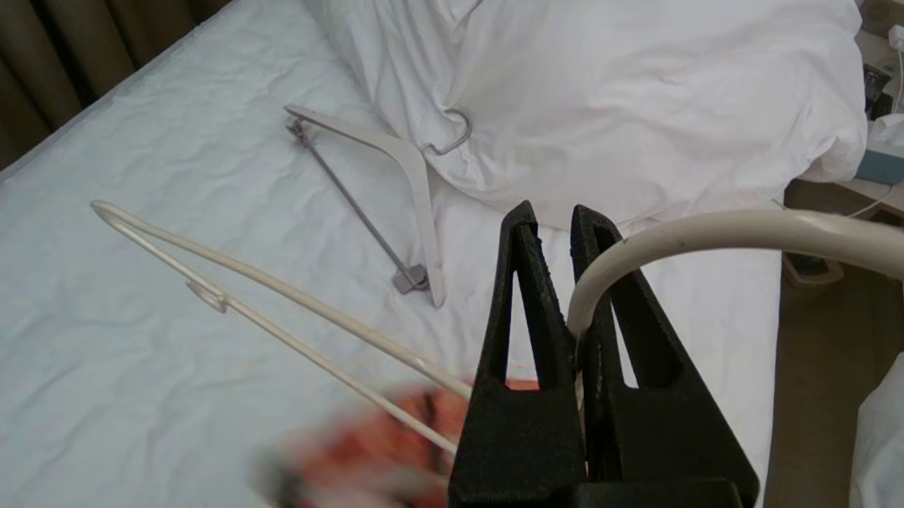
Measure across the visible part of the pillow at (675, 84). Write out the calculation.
True size ≈ 93.4 cm
Opposite edges: (362, 84), (862, 84)
Size in the image = 862 − 362 = 500 px
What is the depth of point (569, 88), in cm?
80.1
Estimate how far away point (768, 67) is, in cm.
87.6
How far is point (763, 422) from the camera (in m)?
0.808
